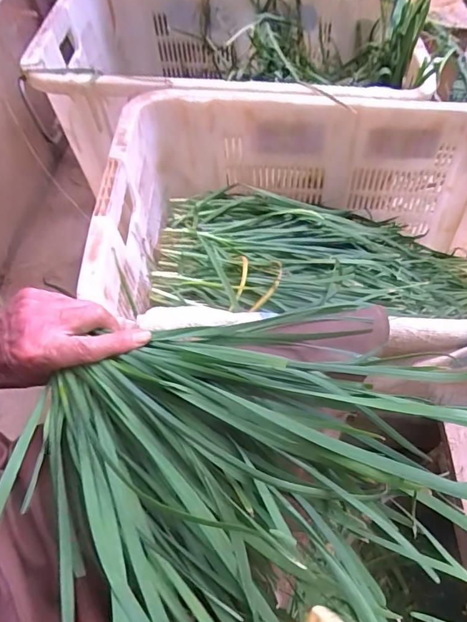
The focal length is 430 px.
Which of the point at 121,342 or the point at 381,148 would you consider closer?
the point at 121,342

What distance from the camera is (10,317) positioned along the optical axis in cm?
39.1

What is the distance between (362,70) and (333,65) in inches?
3.99

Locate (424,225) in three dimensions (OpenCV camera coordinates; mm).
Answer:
(402, -159, 883)

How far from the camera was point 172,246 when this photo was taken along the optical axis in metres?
0.72

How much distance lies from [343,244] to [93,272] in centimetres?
43.0

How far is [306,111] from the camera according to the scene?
75.5cm

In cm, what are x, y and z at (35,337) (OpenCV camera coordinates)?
(-14.9, 3.1, 37.4)

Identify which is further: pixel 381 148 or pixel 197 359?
pixel 381 148

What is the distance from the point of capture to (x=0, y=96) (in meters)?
1.06

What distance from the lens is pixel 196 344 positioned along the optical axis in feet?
1.18

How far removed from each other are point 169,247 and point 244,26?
1.951ft

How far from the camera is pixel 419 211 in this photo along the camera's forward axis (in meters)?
0.87

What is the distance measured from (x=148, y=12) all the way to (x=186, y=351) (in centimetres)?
98.8

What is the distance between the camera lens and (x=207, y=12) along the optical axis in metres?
1.09

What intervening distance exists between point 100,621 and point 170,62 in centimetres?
117.8

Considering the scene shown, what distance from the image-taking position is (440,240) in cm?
88.6

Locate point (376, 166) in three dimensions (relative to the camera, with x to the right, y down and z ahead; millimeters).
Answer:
(272, -243, 816)

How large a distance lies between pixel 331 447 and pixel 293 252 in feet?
1.68

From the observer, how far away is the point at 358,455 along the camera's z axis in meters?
0.24
